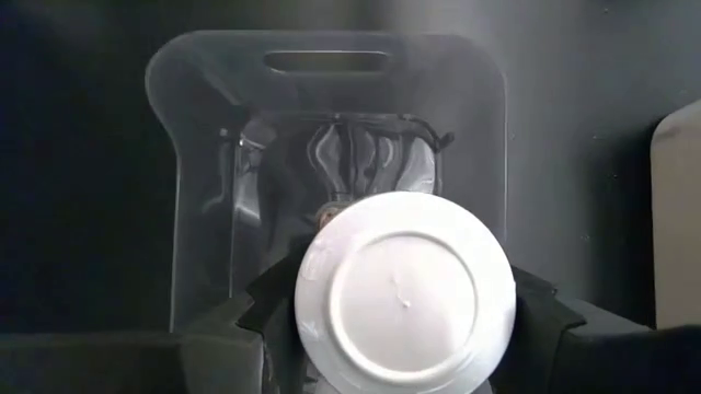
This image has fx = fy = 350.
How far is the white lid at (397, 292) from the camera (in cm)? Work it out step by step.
Physical size ≈ 4.5 cm
Edges: (296, 293), (514, 291)
Apparent size = √((514 - 296)² + (293 - 291)²) = 218 px
Depth = focal length × physical size / apparent size = 350 × 4.5 / 218 = 7.2 cm
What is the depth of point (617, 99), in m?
0.21
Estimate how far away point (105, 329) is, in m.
0.22
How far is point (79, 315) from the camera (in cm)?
22.3
